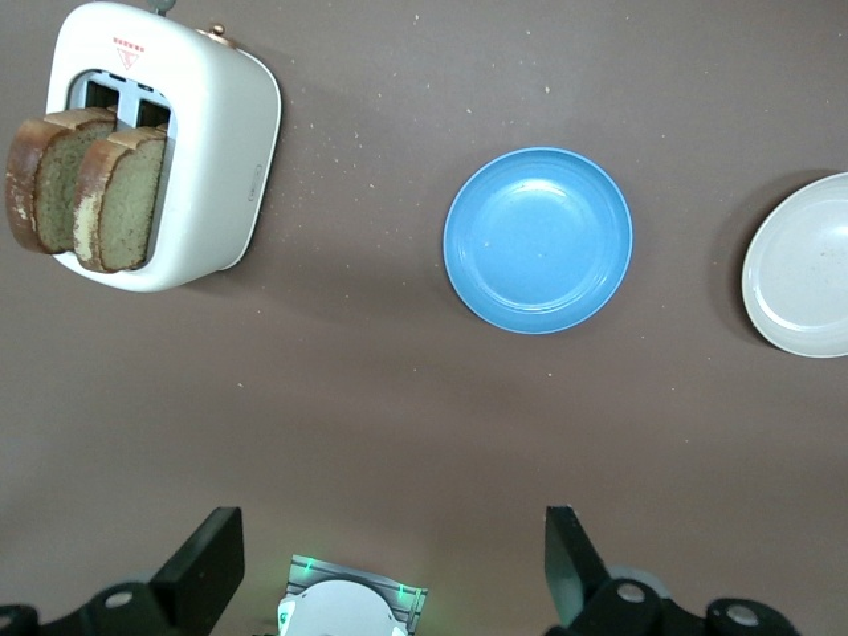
Input: Checking: how far is the white toaster located at (219, 146) from my camera right now?
Output: Maybe 42.6 cm.
Input: Not the length, the width: how wide is the blue plate located at (538, 239)?
Output: About 20.0 cm, judging by the image.
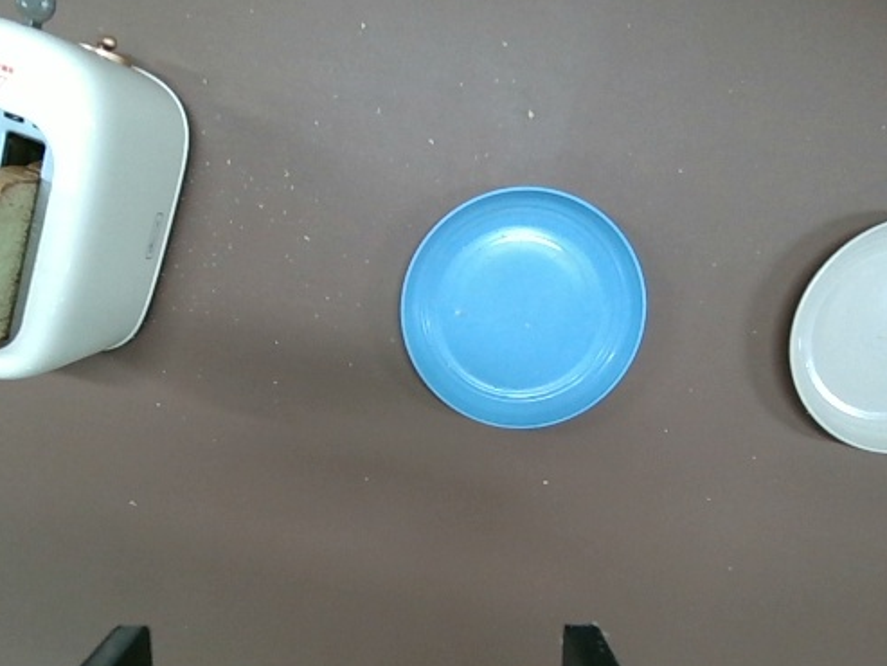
Input: Checking: how far is the blue plate located at (524, 306) from my camera right now?
Output: Maybe 58.3 cm.
